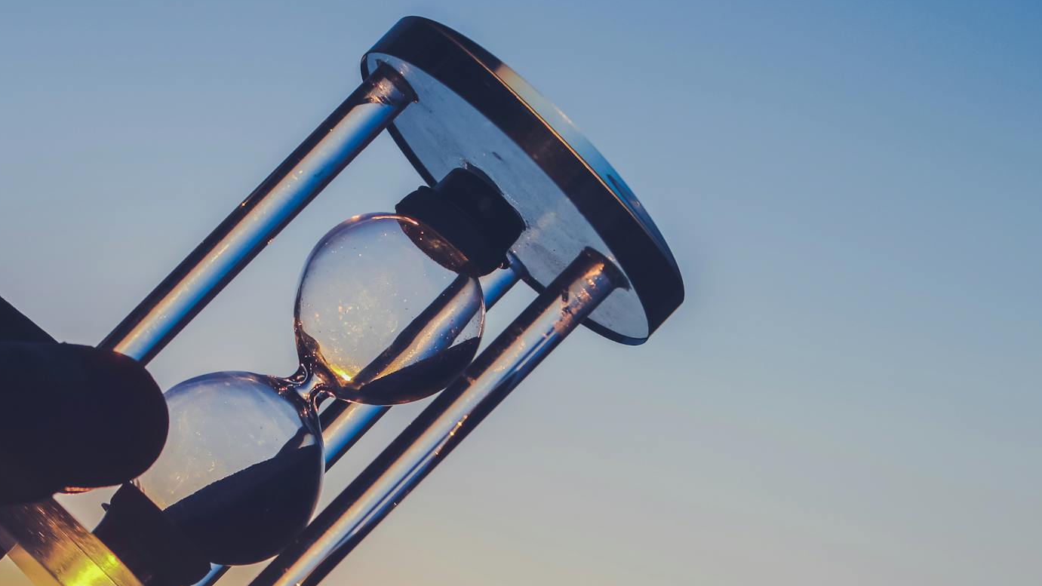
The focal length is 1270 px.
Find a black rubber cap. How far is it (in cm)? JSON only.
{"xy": [468, 219], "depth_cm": 22.0}
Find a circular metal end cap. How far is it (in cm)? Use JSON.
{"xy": [528, 167], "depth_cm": 21.9}
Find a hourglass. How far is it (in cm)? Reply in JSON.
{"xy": [348, 366], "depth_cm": 23.9}
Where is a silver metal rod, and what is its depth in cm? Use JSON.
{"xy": [410, 458], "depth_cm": 24.2}
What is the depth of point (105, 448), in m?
0.17
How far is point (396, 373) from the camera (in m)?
0.23
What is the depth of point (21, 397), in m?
0.17
